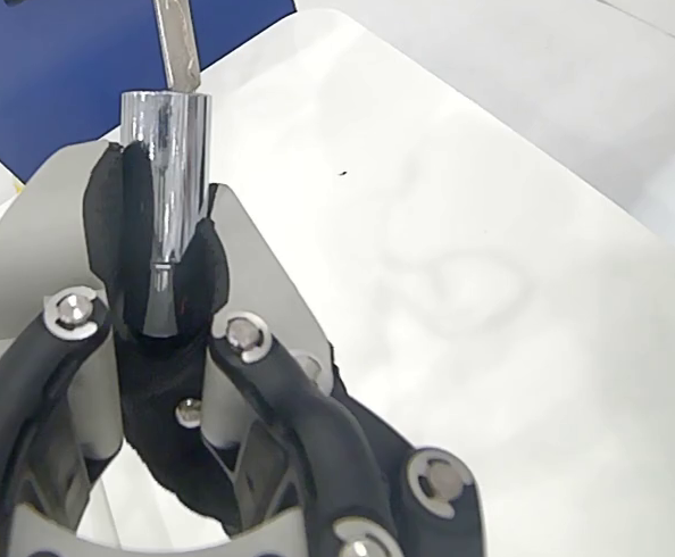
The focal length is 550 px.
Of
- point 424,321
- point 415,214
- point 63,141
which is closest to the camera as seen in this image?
point 424,321

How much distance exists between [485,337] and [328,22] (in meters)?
0.346

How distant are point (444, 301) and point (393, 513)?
0.322 meters

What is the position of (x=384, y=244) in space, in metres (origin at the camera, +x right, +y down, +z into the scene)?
(0.033, -0.025, 0.420)

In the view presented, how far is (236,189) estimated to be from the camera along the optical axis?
18.42 inches

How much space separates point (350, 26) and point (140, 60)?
226 millimetres

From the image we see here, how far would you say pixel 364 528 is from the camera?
7.0cm

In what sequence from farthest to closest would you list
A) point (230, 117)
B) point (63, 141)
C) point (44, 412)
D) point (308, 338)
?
1. point (63, 141)
2. point (230, 117)
3. point (308, 338)
4. point (44, 412)

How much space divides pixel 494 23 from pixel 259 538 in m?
1.464

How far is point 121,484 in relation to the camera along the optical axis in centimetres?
37.0

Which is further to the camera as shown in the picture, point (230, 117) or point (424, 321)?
point (230, 117)

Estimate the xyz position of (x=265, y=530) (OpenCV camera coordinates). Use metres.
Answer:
(-0.009, 0.030, 0.069)

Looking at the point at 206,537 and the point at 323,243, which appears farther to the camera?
the point at 323,243

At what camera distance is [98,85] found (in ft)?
1.789

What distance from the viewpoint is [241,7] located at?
584 millimetres

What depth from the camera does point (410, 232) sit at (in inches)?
16.60

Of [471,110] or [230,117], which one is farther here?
[230,117]

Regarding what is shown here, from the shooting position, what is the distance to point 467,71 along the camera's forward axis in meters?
1.292

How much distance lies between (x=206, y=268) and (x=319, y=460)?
0.143 feet

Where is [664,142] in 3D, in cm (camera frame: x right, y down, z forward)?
(57.1, -24.6, 112.7)

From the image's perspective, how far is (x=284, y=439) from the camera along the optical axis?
7.9 cm

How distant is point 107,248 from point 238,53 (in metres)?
0.514

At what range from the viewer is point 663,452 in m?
0.339
